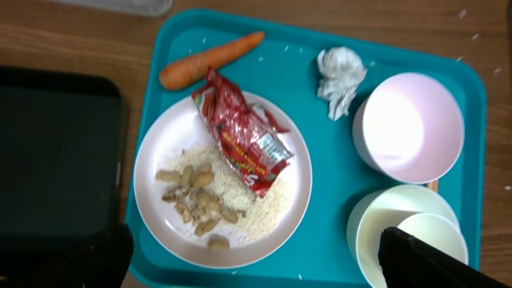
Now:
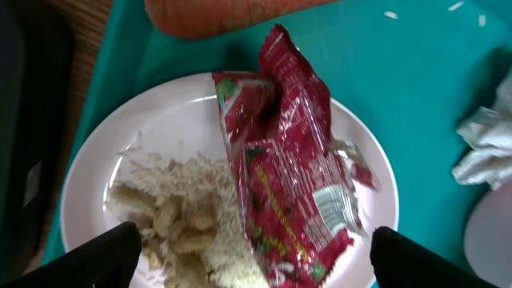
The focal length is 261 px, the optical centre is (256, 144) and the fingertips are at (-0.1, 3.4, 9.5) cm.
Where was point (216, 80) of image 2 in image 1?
[193, 97]
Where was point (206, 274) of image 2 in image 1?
[214, 199]
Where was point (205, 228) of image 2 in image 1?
[206, 171]
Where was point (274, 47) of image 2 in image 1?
[210, 75]
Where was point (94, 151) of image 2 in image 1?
[144, 154]
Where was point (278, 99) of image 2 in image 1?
[218, 95]
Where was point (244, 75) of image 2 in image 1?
[203, 88]
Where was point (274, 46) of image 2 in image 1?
[210, 74]
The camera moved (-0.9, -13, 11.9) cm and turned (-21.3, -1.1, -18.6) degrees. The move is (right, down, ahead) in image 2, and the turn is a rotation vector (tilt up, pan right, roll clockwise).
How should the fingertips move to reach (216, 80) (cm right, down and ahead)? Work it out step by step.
Match in image 1: (193, 97)
Lens distortion: small
With the camera's turn undone = (193, 97) rotated by (21.3, 1.1, 18.6) degrees = (227, -35)
Disparity in y = -35 - 80 = -115 px
Pixels from centre = -35 - 144 = -179 px
Depth = (focal length * move down - pixels from centre * move ahead) / disparity = (261 * (-13) - (-179) * 11.9) / (-115) = (-3393 - (-2130.1)) / (-115) = -1262.9 / (-115) = 11.0 cm
Right of the camera = (x - centre x) * depth / focal length = (216 - 256) * 11.0 / 261 = -1.7 cm
Down from the camera = (y - centre y) * depth / focal length = (80 - 144) * 11.0 / 261 = -2.7 cm
From the fingertips = (right, down, depth) - fingertips = (-1.7, -2.7, 11.0) - (-0.1, 3.4, 9.5) = (-1.6, -6.1, 1.5) cm
Between the fingers? no
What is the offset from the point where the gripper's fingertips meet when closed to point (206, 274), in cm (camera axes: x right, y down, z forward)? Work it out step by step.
Match in image 1: (214, 199)
Lens distortion: small
With the camera's turn undone = (214, 199) rotated by (21.3, 1.1, 18.6) degrees = (220, 87)
Disparity in y = 87 - 274 = -187 px
Pixels from centre = 87 - 144 = -57 px
Depth = (focal length * move down - pixels from centre * move ahead) / disparity = (261 * (-13) - (-57) * 11.9) / (-187) = (-3393 - (-678.3)) / (-187) = -2714.7 / (-187) = 14.5 cm
Right of the camera = (x - centre x) * depth / focal length = (206 - 256) * 14.5 / 261 = -2.8 cm
Down from the camera = (y - centre y) * depth / focal length = (274 - 144) * 14.5 / 261 = 7.2 cm
From the fingertips = (right, down, depth) - fingertips = (-2.8, 7.2, 14.5) - (-0.1, 3.4, 9.5) = (-2.7, 3.8, 5.0) cm
Between the fingers? no
